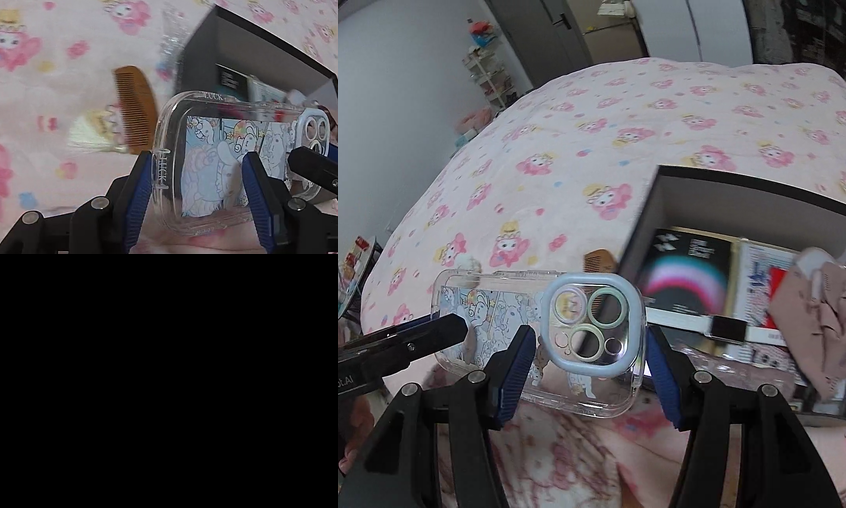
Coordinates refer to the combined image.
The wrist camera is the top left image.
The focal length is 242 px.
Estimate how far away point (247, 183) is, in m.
0.104
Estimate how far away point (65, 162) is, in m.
0.229
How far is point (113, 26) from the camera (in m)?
0.345
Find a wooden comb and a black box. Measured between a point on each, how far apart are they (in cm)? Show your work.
Wooden comb: at (136, 99), depth ≈ 30.7 cm
Black box: at (262, 52), depth ≈ 39.6 cm
Offset across the image ≈ 20.5 cm
Depth offset = 39.6 - 30.7 = 8.9 cm
Total distance = √(offset across the image² + depth offset²) = √(20.5² + 8.9²) = 22.3 cm
